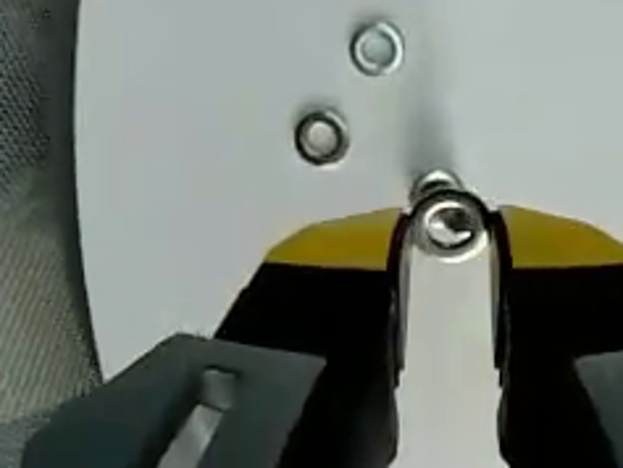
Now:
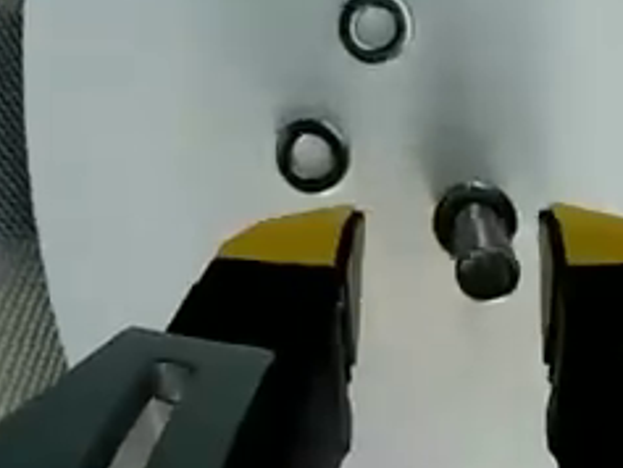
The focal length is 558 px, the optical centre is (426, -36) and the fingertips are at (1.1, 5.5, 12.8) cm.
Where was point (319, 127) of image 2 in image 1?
[327, 118]
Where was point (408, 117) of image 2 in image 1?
[397, 118]
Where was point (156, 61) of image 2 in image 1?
[197, 60]
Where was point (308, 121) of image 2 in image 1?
[319, 113]
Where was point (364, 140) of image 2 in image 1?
[361, 132]
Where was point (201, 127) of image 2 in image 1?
[232, 113]
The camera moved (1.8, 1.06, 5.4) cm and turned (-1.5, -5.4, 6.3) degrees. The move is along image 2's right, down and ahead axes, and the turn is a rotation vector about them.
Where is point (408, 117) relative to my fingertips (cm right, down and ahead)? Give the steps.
Match in image 1: (397, 118)
Lens distortion: small
With the camera's turn undone = (397, 118) rotated by (1.5, 5.4, -6.3) degrees = (466, 102)
Parallax in x = 466 − 408 = 58 px
Pixels from centre = 466 − 426 = 40 px
Depth = (focal length × move right − pixels from centre × move ahead) ÷ parallax = (558 × 1.8 − 40 × 5.4) ÷ 58 = (1004.4 − 216) ÷ 58 = 788.4 ÷ 58 = 13.6 cm
Right of the camera = (x − centre x) × depth ÷ focal length = (408 − 426) × 13.6 ÷ 558 = -0.4 cm
Down from the camera = (y − centre y) × depth ÷ focal length = (117 − (-36)) × 13.6 ÷ 558 = 3.7 cm
From the fingertips = (right, down, depth) − fingertips = (-0.4, 3.7, 13.6) − (1.1, 5.5, 12.8) = (-1.5, -1.8, 0.8) cm
Between the fingers? maybe
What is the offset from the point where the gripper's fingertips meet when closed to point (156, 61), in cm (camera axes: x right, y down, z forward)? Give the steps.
Match in image 1: (197, 60)
Lens distortion: too large to triangulate
Depth ≈ 14.5 cm
Right of the camera ≈ -7.7 cm
Down from the camera ≈ 2.8 cm
From the fingertips = (right, down, depth) − fingertips = (-7.7, 2.8, 14.5) − (1.1, 5.5, 12.8) = (-8.8, -2.7, 1.7) cm
Between the fingers? no
